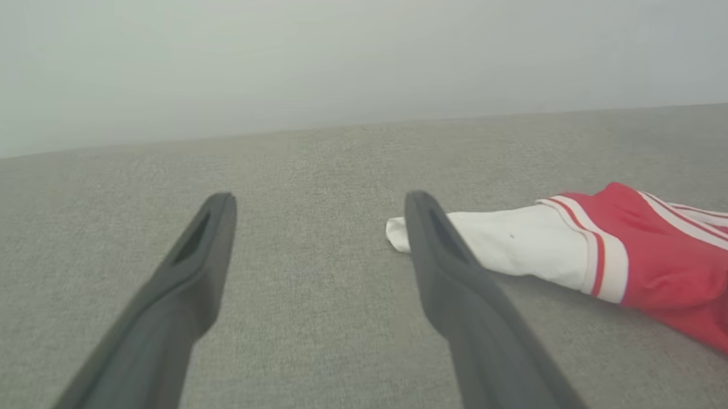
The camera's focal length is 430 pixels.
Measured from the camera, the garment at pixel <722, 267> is 23.6 cm away.
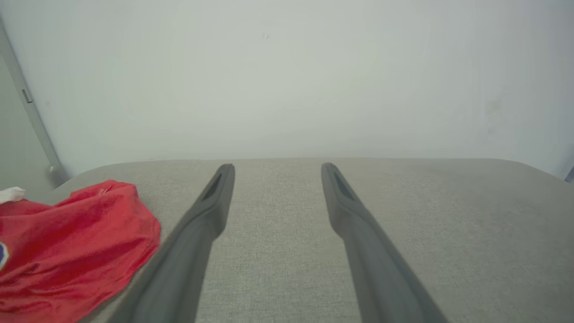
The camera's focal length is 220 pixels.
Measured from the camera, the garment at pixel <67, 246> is 20.5 cm away.
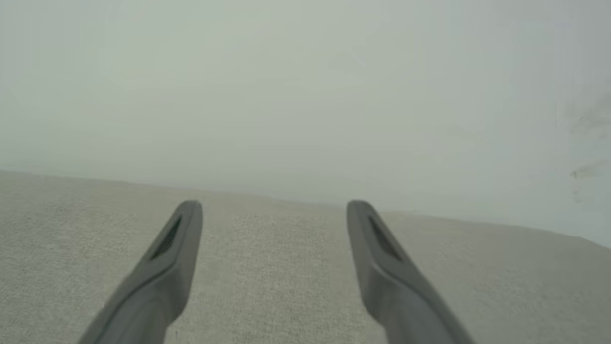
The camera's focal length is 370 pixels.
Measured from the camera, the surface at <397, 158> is 64.0 cm away.
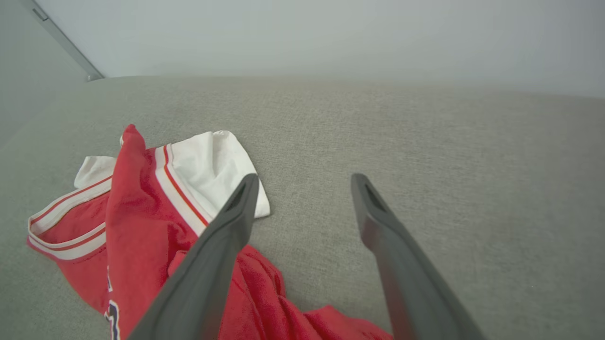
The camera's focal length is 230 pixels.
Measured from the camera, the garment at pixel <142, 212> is 19.1 cm away.
